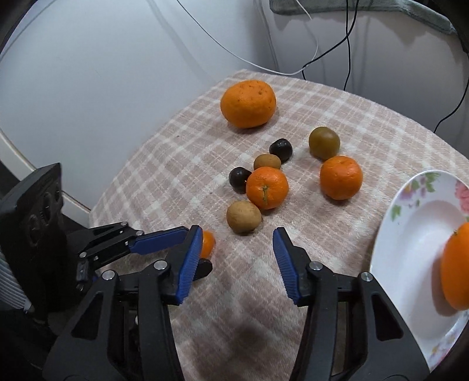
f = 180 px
the big orange near (267, 188), width
(Unit: cm) A rough figure will do. Return JSON.
Answer: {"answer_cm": 3}
how far between the big orange near (267, 188) and the dark fruit near (280, 147)
(Unit: cm) A rough figure will do. Return JSON.
Answer: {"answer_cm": 6}
